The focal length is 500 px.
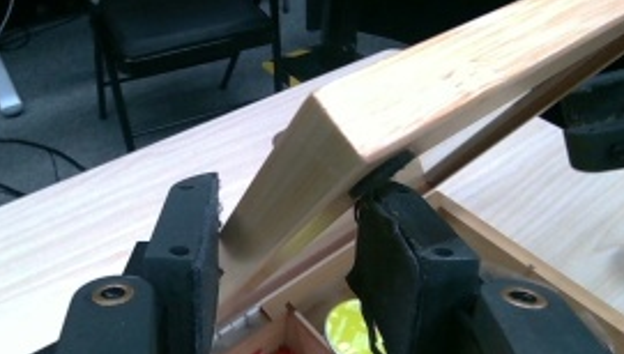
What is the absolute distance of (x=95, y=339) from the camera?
0.189 ft

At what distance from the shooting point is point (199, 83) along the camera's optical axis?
1.763 metres

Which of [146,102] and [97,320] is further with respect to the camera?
[146,102]

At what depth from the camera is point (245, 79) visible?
5.929 ft

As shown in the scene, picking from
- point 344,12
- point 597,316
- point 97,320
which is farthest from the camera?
point 344,12

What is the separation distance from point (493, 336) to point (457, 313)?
0.035ft

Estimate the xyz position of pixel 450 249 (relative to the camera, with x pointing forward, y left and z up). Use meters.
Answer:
(0.078, -0.021, -0.011)

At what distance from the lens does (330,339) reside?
268mm

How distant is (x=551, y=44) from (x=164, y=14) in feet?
4.063

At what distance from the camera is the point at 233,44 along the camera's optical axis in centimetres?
120.0

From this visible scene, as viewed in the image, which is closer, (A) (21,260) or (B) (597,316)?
(B) (597,316)

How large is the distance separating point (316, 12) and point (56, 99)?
0.930 metres

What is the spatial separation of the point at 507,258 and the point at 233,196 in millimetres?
231

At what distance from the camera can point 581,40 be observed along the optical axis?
92mm

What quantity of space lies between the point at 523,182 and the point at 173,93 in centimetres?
141.3

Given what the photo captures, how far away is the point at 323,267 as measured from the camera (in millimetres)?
303

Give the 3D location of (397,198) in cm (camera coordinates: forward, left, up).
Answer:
(9.5, -1.5, -0.4)

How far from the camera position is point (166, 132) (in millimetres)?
1533

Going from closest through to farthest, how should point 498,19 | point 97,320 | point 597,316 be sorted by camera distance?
point 97,320 → point 498,19 → point 597,316

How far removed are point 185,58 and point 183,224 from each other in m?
1.139

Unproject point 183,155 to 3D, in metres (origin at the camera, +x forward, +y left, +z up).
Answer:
(0.489, 0.130, 0.022)

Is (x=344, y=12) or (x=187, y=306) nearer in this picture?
(x=187, y=306)

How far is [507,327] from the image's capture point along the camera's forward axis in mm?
66
